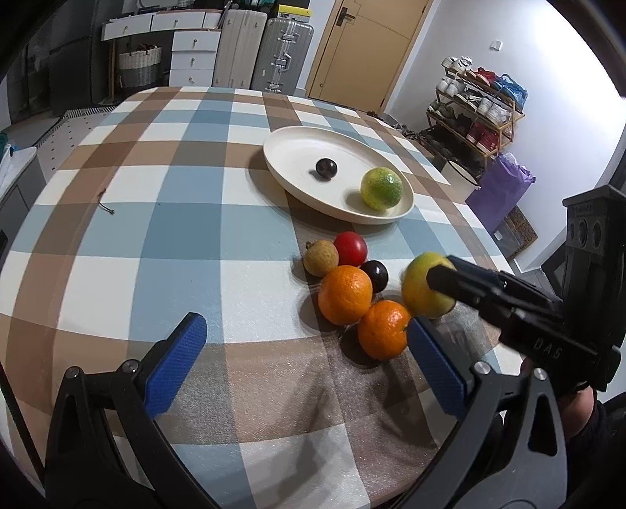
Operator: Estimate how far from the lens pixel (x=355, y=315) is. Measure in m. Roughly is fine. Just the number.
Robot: 0.19
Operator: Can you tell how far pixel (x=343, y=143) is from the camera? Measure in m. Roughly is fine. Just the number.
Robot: 0.45
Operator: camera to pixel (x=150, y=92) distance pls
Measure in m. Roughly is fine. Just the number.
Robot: 0.47
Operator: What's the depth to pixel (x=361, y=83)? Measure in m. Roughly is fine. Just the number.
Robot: 2.76
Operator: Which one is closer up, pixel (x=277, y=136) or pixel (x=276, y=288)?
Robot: pixel (x=276, y=288)
